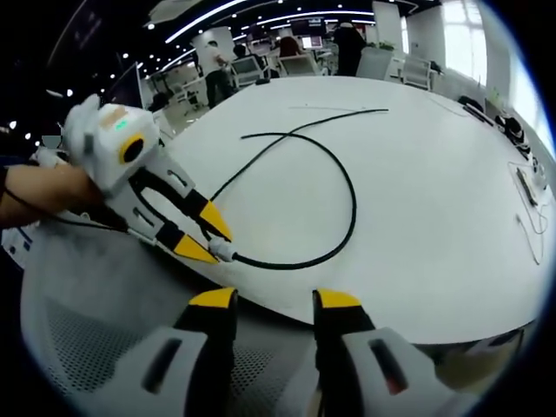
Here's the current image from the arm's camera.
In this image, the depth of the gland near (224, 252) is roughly 17.1 centimeters.
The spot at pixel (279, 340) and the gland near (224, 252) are 11.9 centimeters apart.
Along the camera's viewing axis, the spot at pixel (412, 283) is 17.0 centimeters out.
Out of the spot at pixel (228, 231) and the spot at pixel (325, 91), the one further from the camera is the spot at pixel (325, 91).
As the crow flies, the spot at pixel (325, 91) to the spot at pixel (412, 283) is 75.5 centimeters.
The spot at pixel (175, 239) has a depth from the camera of 15.2 centimeters.
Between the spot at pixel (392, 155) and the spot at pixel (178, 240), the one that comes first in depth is the spot at pixel (178, 240).
